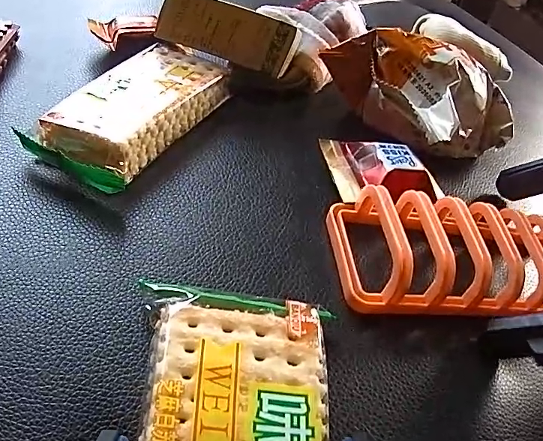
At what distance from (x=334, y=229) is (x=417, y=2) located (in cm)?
44.2

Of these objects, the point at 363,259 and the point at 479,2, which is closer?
the point at 363,259

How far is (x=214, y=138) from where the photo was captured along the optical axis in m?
0.216

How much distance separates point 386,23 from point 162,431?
40.9 cm

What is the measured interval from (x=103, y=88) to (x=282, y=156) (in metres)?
0.089

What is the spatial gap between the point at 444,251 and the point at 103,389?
0.124m

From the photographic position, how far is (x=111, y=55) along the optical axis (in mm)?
252

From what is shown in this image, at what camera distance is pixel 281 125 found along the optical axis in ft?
0.770

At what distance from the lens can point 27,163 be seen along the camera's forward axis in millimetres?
181

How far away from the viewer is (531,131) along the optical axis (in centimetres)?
33.0

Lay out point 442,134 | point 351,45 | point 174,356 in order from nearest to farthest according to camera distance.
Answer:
point 174,356, point 442,134, point 351,45

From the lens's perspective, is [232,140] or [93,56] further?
[93,56]

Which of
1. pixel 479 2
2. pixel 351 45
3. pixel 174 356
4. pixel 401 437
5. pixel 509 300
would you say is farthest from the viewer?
pixel 479 2

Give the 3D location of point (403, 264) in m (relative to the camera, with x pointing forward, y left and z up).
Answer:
(0.154, -0.045, -0.014)

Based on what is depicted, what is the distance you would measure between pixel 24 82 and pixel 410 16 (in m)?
0.379

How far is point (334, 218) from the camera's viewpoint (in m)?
0.183

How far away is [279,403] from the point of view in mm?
110

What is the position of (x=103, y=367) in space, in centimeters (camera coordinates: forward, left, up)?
(13.1, 5.2, -4.4)

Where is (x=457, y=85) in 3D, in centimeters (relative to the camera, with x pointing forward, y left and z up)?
(21.4, -9.3, 7.2)

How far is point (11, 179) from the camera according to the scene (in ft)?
0.569

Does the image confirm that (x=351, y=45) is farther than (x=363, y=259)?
Yes

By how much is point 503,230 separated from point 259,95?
5.68 inches

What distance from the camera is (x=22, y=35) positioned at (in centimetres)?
25.8
